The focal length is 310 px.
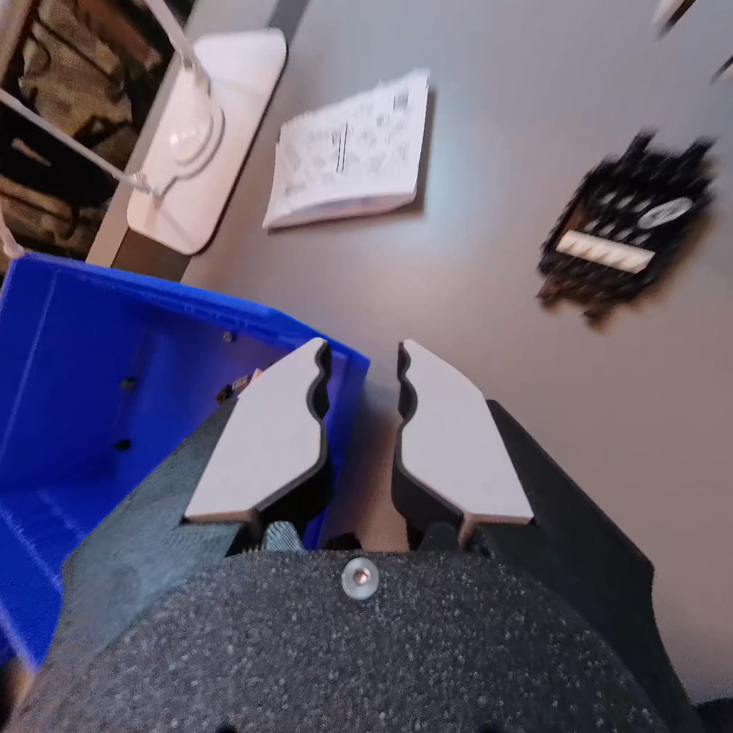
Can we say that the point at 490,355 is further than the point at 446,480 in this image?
Yes

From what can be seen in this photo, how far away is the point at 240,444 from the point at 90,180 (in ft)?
7.214

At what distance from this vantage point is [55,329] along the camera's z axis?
0.886 feet

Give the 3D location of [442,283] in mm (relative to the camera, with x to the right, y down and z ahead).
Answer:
(50, -55, 203)

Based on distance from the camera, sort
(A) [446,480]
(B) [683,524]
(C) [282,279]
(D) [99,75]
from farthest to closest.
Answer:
(D) [99,75], (C) [282,279], (B) [683,524], (A) [446,480]

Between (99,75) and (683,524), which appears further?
(99,75)

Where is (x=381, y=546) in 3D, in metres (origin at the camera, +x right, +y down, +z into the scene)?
(0.009, 0.115, 0.197)

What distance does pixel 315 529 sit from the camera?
18.3 centimetres

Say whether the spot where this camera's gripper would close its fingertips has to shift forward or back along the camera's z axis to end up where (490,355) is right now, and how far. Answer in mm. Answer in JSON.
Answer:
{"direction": "forward", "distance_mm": 42}

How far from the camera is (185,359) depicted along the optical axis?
29.7 centimetres

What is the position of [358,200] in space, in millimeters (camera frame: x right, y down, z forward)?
(-6, -120, 222)

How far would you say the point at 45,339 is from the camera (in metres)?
0.266

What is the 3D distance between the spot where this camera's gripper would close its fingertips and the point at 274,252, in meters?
0.174

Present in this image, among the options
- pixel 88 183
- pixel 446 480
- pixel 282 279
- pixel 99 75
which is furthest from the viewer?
pixel 99 75

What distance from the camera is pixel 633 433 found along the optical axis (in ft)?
0.501

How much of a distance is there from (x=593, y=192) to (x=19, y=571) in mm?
428

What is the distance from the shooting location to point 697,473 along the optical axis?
0.141m

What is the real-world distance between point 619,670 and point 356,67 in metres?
0.361

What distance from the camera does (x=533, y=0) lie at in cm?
19.8

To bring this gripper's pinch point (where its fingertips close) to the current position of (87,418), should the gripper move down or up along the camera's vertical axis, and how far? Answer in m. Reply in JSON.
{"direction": "down", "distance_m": 0.061}

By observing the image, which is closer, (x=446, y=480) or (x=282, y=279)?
(x=446, y=480)

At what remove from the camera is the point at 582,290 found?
163 millimetres

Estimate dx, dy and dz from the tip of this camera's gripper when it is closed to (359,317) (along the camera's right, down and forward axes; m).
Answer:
(-0.004, -0.027, 0.083)

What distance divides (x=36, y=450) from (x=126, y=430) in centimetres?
6.6

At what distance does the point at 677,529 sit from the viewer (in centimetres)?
14.2

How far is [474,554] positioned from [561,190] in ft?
0.670

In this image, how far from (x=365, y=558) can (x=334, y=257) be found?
0.225 meters
